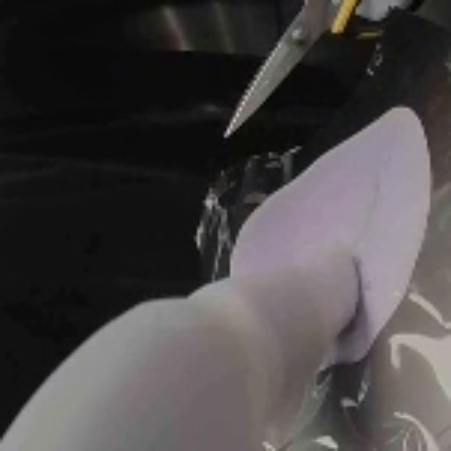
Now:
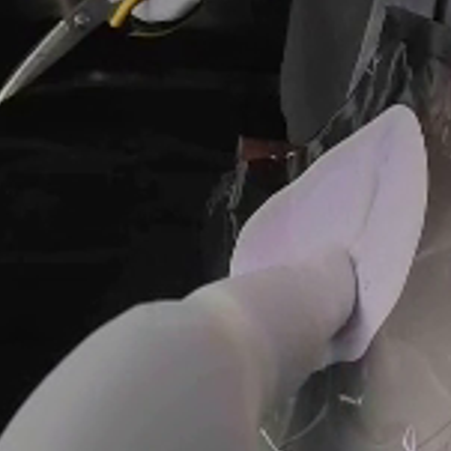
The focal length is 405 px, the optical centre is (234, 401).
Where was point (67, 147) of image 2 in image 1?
[182, 178]
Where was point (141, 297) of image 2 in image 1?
hidden
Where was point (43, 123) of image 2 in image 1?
[158, 152]
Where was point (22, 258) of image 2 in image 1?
[135, 284]
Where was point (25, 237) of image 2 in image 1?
[139, 264]
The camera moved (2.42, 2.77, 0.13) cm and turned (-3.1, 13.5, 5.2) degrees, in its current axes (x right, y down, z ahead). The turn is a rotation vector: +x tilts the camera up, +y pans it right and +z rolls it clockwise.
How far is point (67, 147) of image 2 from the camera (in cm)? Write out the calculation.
Same point in image 1: (182, 178)
Lens distortion: too large to triangulate
Estimated depth ~ 109.2 cm
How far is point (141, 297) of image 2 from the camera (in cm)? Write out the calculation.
Same point in image 1: hidden, so can't triangulate
Estimated depth ~ 86.4 cm
